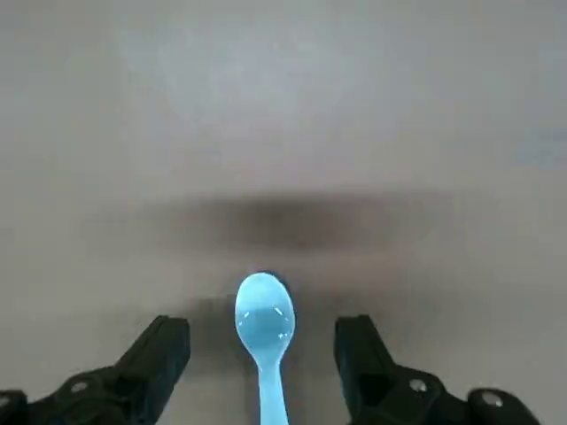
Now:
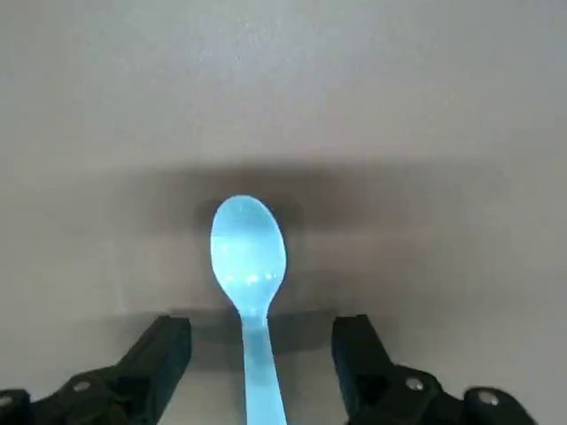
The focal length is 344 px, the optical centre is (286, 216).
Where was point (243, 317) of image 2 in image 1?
[259, 367]
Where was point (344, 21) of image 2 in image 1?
[335, 148]
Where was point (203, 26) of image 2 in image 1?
[233, 152]
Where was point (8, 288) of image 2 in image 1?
[74, 342]
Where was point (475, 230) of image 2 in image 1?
[441, 297]
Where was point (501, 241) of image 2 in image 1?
[463, 305]
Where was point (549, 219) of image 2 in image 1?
[499, 288]
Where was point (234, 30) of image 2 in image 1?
[255, 155]
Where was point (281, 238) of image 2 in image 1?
[289, 305]
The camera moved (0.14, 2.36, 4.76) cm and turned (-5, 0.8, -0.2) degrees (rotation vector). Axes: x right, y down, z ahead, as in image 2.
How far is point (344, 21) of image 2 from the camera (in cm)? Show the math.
Same point in image 1: (335, 148)
Lens distortion: small
Corrected for the turn = (335, 148) rotated by (5, -0.8, 0.2) degrees = (331, 117)
Parallax in y = 117 - 21 = 96 px
Pixels from centre = 117 - 216 = -99 px
Depth = (focal length * move down - pixels from centre * move ahead) / parallax = (344 * 2.36 - (-99) * 4.76) / 96 = (811.84 - (-471.24)) / 96 = 1283.08 / 96 = 13.4 cm
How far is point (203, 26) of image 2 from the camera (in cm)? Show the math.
Same point in image 1: (233, 152)
Lens distortion: small
Corrected for the turn = (233, 152) rotated by (5, -0.8, 0.2) degrees = (227, 120)
Parallax in y = 120 - 26 = 94 px
Pixels from centre = 120 - 216 = -96 px
Depth = (focal length * move down - pixels from centre * move ahead) / parallax = (344 * 2.36 - (-96) * 4.76) / 94 = (811.84 - (-456.96)) / 94 = 1268.8 / 94 = 13.5 cm
